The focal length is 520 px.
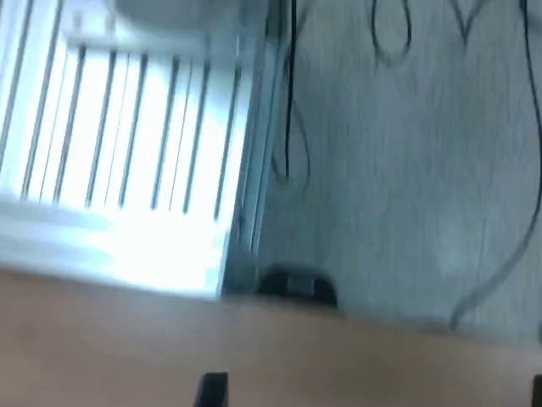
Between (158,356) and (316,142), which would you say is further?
(316,142)

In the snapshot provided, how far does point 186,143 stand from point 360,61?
100.2 cm

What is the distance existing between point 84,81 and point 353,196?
92.4 cm

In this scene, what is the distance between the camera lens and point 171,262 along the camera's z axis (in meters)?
0.47

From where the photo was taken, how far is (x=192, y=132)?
510 millimetres

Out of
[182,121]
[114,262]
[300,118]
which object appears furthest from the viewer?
[300,118]

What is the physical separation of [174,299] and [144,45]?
0.25m

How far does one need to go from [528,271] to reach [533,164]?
10.76 inches

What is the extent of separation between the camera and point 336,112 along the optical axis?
138.1cm

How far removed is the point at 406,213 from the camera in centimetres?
133.4

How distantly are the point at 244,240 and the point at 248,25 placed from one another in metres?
0.66

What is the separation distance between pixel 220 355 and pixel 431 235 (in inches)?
36.54

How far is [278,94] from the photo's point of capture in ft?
4.03

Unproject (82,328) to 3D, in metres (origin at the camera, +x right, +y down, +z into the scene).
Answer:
(-0.189, 0.125, 0.523)

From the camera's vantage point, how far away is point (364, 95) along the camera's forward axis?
138.7 centimetres

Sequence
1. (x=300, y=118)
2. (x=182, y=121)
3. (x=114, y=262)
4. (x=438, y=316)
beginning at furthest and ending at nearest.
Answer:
(x=300, y=118), (x=438, y=316), (x=182, y=121), (x=114, y=262)

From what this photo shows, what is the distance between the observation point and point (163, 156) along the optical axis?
0.51 metres

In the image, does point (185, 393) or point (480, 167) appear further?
point (480, 167)

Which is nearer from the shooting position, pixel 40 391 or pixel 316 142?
pixel 40 391

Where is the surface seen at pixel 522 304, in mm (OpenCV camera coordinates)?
(621, 249, 1293)

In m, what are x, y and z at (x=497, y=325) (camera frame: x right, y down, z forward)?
(0.556, 0.298, 1.286)

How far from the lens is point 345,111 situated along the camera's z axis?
1381mm

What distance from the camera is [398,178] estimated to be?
1350 mm
